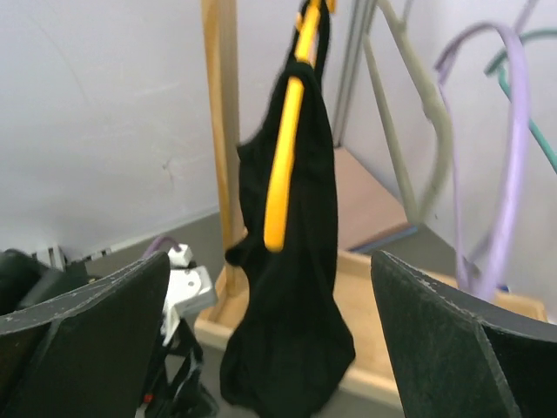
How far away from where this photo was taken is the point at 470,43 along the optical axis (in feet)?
1.922

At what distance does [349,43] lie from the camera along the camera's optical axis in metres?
0.775

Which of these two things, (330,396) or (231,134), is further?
(330,396)

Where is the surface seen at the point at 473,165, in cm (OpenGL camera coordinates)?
(38.0, 9.0, -66.0)

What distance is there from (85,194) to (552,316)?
0.926 metres

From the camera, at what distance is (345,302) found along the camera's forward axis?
0.644 metres

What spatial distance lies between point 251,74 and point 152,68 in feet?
0.664

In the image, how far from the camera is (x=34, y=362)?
65 mm

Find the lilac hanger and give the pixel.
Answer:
(509, 157)

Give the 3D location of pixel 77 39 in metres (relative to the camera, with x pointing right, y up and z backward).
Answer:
(-0.305, 0.261, -0.510)

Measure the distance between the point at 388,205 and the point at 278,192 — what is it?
60.9cm

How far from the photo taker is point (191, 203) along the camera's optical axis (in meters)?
0.845

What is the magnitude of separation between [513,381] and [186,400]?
0.351 m

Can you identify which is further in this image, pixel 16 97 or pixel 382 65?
pixel 382 65

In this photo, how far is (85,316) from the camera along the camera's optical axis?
8.2 cm

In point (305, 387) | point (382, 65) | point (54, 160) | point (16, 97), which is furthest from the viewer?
point (382, 65)

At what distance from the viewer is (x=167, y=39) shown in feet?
1.898

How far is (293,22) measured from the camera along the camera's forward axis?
68.8 centimetres
